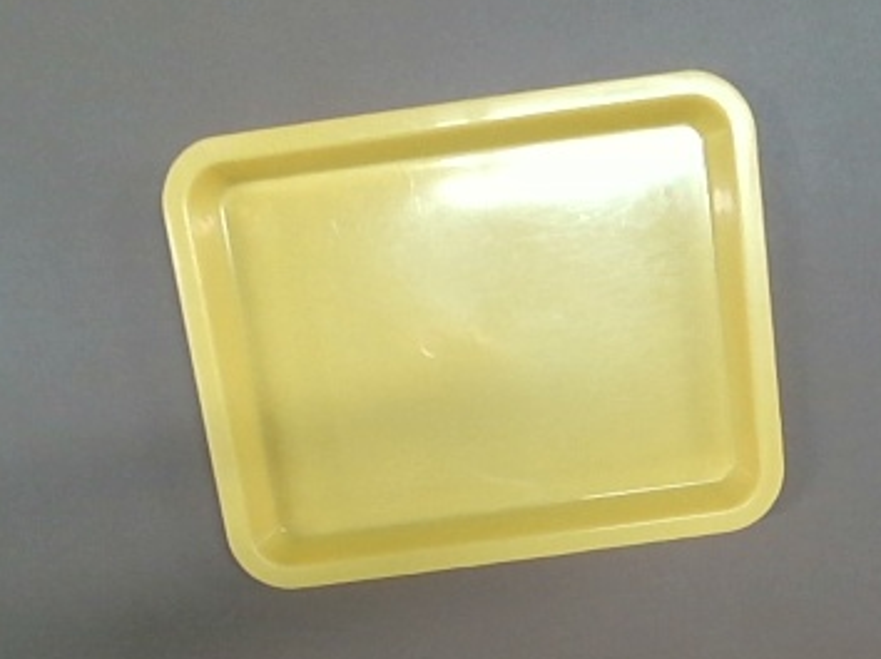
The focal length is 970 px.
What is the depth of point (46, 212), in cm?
56.6
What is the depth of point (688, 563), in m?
0.60
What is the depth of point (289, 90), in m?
0.55
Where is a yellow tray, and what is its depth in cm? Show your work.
Pixel: (489, 364)
Edge pixels: (195, 370), (769, 294)
Size in pixels = √((769 − 195)² + (370 − 294)²) = 579 px
Actual size ≈ 33.4 cm
Distance from the camera = focal length × actual size / size in pixels = 970 × 33.4 / 579 = 56.0 cm
